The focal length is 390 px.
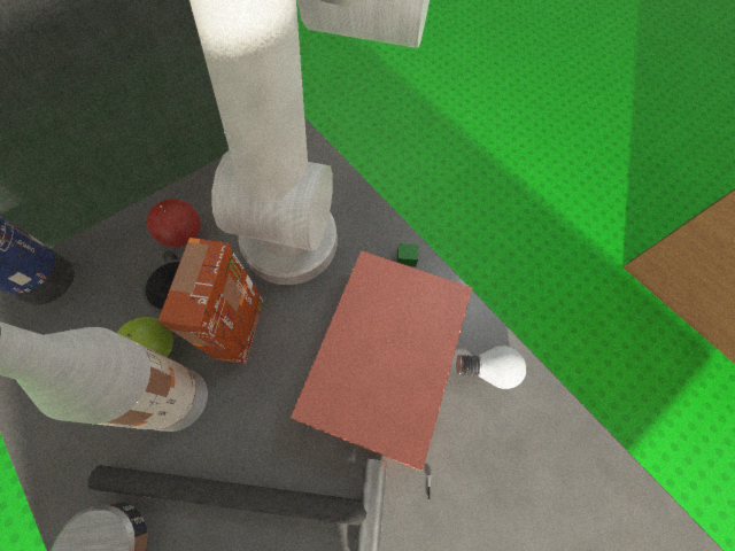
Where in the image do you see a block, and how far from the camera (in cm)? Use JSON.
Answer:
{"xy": [408, 254], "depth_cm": 55.4}

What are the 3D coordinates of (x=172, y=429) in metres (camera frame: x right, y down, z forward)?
(-0.230, 0.182, 0.457)

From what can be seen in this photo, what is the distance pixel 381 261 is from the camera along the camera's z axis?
51.0 centimetres

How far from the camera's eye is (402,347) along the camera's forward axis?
0.463 meters

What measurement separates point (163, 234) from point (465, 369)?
438mm

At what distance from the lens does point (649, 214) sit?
5.070 feet

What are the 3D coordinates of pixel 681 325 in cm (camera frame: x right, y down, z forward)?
(109.8, 17.5, 135.4)

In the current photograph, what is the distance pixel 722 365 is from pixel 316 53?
208.3cm

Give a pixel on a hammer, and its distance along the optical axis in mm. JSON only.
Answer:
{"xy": [260, 497], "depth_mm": 423}

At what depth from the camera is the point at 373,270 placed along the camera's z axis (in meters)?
0.504

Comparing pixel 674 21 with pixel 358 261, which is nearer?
pixel 358 261

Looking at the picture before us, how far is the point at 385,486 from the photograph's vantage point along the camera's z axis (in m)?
0.440

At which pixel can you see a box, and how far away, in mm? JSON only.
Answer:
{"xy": [213, 302], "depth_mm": 378}

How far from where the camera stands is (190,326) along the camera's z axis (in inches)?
14.13

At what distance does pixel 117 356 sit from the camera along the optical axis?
314mm

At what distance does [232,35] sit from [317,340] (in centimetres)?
35.6

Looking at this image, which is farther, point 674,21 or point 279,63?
point 674,21

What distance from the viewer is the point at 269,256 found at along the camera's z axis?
1.753ft

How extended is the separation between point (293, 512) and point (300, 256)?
1.005 ft

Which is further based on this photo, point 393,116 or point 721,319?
point 393,116
